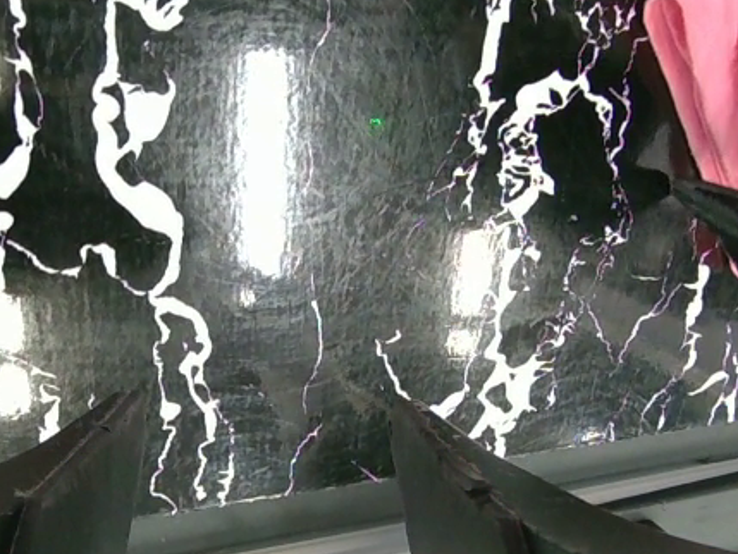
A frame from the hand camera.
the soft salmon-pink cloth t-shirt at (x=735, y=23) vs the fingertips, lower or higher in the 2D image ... Higher
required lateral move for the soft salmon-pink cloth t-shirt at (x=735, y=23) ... Right
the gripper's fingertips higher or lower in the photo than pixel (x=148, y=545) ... Higher
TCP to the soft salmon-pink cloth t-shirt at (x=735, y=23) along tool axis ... 150 millimeters
